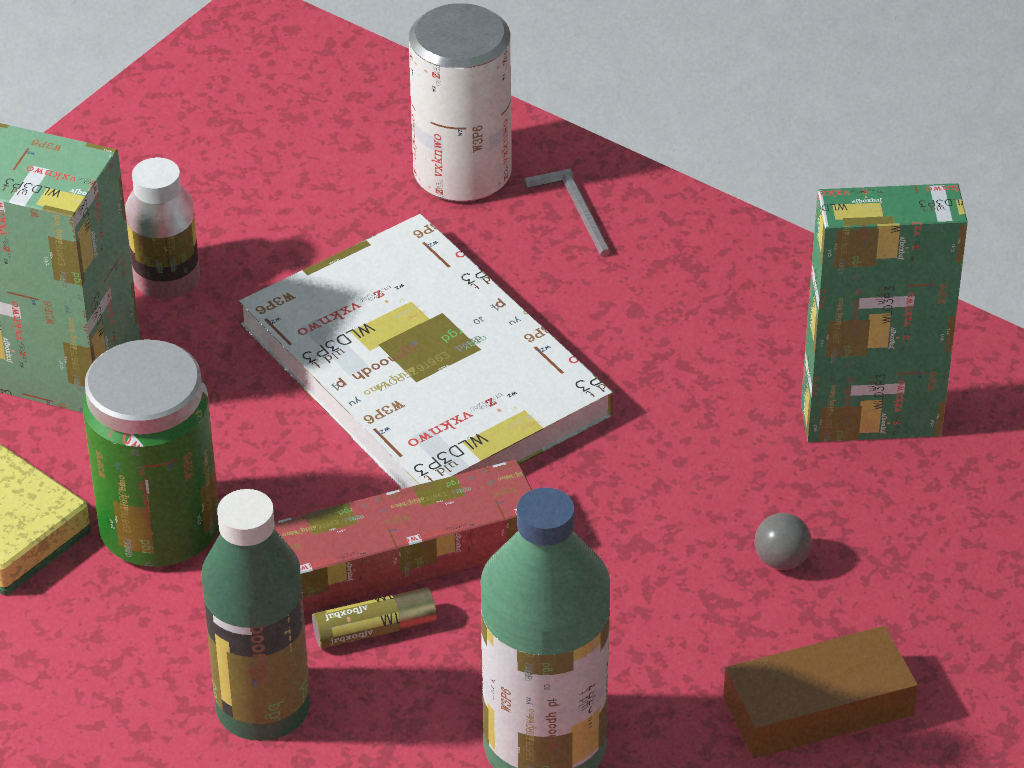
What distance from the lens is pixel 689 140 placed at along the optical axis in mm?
3439

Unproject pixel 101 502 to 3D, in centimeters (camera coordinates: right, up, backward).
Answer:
(-24.2, -7.0, -192.8)

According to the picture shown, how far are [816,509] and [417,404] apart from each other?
0.253 metres

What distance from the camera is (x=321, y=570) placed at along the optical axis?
1.906 m

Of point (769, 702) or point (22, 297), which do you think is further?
point (22, 297)

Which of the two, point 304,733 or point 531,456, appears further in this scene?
point 531,456

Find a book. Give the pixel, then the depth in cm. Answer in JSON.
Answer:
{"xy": [424, 357], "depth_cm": 205.0}

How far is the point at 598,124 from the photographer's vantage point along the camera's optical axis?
3458mm

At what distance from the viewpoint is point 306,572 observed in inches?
74.90

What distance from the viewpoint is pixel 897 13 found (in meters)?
3.591

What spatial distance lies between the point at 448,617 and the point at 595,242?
33.7cm

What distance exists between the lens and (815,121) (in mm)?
3460

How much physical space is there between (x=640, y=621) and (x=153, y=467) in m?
0.298

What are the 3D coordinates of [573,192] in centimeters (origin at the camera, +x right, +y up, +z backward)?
(4.1, 12.8, -218.3)

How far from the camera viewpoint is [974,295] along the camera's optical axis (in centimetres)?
326.5

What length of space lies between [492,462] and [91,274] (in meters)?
0.268

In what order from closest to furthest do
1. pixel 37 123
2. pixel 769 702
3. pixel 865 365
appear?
pixel 769 702, pixel 865 365, pixel 37 123

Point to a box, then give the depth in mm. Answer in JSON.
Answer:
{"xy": [404, 534], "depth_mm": 1922}

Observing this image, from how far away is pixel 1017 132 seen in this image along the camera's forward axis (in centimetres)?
344.5
